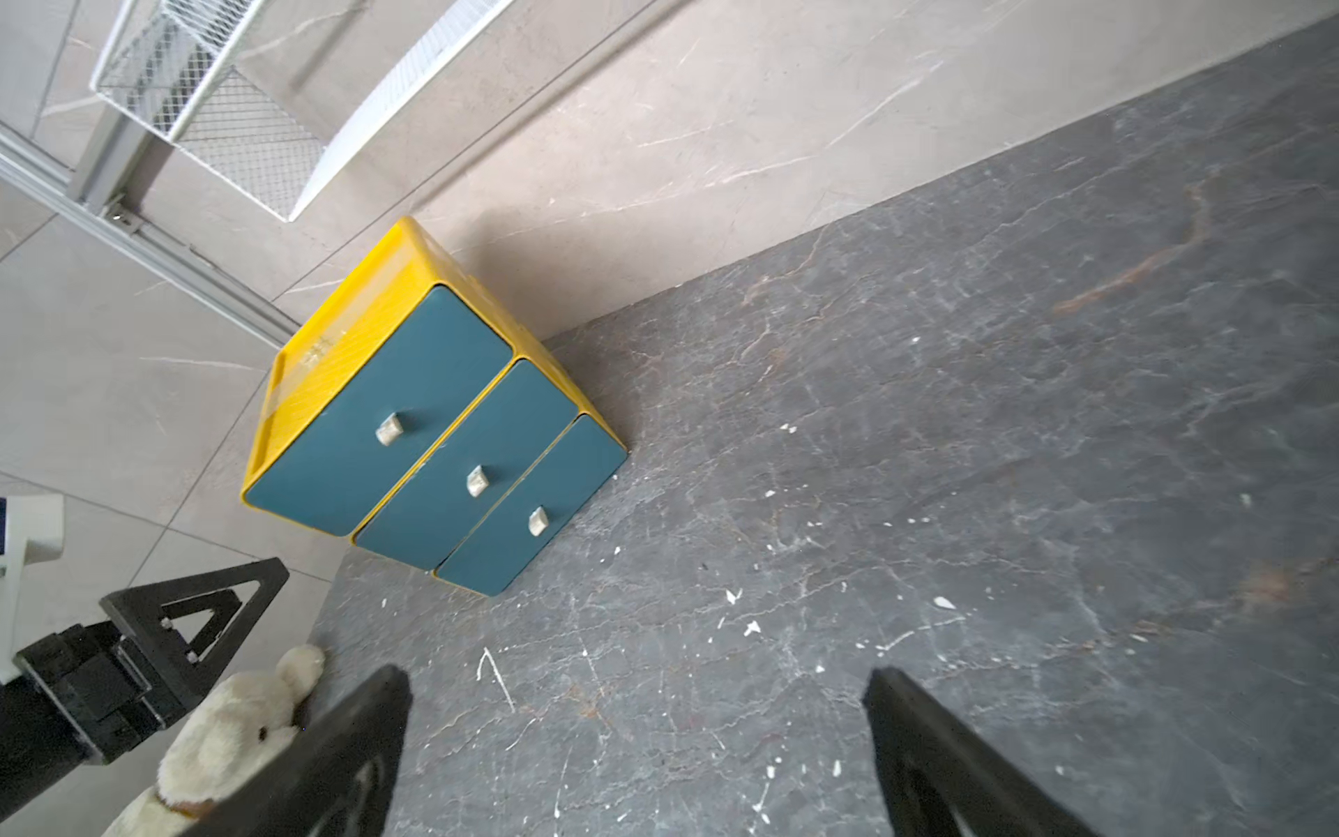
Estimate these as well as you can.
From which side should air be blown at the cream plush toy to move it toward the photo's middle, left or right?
left
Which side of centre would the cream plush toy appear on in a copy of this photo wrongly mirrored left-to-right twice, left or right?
left
